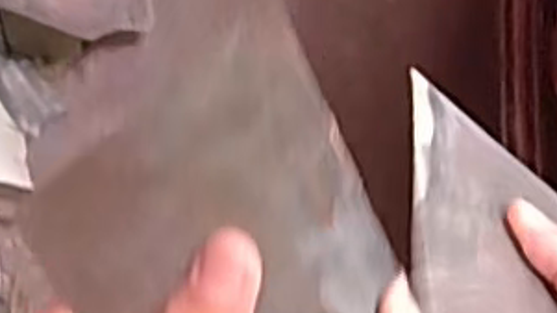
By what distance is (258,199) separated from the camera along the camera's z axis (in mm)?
322

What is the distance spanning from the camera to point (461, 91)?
1423 millimetres

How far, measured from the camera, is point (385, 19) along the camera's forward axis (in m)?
1.444

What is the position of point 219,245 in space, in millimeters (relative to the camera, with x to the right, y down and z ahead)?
(-18, 27, 315)

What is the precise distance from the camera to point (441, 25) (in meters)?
1.427

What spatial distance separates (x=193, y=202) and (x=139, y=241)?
2.0 centimetres

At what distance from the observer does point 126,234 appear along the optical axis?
1.051ft

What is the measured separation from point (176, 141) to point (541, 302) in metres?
0.192

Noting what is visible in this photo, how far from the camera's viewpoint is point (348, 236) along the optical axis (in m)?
0.329

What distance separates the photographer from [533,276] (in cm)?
43.2

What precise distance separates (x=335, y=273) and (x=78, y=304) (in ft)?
0.264

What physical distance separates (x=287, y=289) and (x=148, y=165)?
6.1 cm

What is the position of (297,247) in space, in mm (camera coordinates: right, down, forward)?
(6, 28, 328)

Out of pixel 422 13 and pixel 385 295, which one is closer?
pixel 385 295

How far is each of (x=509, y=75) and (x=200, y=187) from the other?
2.051 ft

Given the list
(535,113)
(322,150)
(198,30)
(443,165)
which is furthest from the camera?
(198,30)

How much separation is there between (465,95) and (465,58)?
0.050 m

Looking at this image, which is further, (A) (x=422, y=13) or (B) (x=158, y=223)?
(A) (x=422, y=13)

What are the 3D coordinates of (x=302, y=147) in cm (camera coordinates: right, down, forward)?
(0.7, -0.3, 31.5)

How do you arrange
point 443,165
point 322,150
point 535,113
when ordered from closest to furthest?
point 322,150 → point 443,165 → point 535,113

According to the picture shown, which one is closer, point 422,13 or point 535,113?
point 535,113

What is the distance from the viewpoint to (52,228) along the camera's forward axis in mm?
318

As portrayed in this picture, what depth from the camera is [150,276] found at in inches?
12.87
